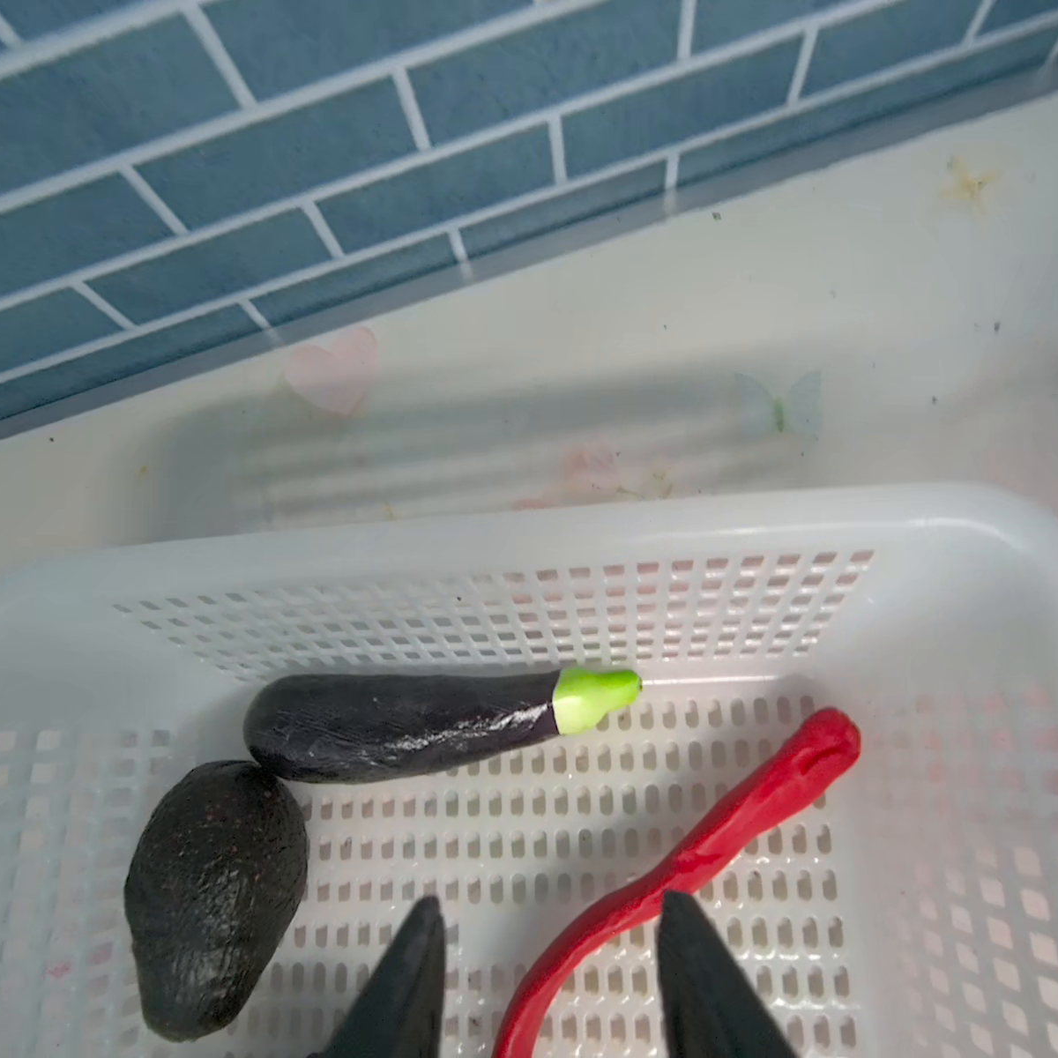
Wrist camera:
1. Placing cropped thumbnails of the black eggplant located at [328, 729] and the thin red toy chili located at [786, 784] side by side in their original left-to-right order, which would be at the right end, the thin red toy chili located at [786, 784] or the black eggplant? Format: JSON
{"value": "the thin red toy chili"}
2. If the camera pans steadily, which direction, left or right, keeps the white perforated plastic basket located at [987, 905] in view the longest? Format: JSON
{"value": "right"}
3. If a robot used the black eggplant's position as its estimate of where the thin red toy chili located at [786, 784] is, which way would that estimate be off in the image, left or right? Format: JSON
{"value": "left"}
